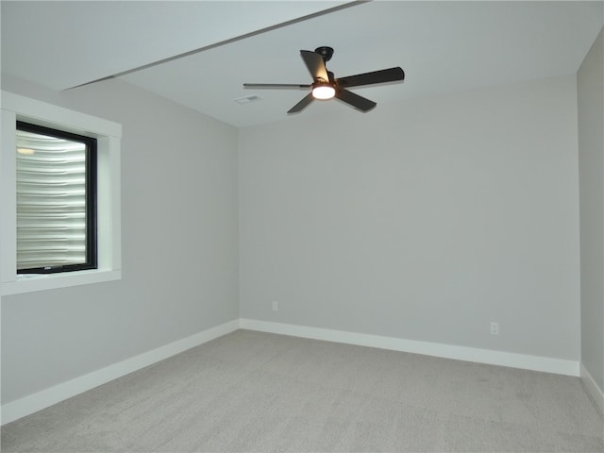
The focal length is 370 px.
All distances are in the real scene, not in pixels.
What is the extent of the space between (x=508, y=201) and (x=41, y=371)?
4101mm

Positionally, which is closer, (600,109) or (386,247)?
(600,109)

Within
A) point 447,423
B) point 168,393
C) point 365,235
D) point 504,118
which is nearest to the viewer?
point 447,423

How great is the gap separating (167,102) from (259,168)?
1.35 m

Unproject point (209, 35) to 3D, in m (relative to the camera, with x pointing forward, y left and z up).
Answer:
(2.05, 0.51, 1.07)

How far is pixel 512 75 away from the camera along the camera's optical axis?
3242mm

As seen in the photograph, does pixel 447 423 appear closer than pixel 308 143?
Yes

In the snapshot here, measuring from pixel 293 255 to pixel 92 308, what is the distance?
7.22ft

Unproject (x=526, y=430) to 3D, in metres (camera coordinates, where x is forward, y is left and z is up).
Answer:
(2.34, -1.42, -1.30)

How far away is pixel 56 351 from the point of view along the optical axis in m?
2.78

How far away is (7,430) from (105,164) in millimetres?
2040

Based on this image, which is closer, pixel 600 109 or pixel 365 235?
pixel 600 109

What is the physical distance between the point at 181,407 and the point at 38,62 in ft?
8.29

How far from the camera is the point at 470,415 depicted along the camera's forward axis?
8.29 feet

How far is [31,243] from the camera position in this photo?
2.84m

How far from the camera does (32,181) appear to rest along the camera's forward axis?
2.84 meters

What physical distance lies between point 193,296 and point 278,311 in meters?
1.06

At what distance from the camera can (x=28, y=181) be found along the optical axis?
2811mm

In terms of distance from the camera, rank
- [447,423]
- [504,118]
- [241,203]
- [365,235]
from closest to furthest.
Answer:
1. [447,423]
2. [504,118]
3. [365,235]
4. [241,203]

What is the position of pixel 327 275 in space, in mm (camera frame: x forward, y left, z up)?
(4285, -291, -566)

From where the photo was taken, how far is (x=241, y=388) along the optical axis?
2.97 m

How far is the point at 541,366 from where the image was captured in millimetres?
3301

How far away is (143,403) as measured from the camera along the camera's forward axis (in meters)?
2.72
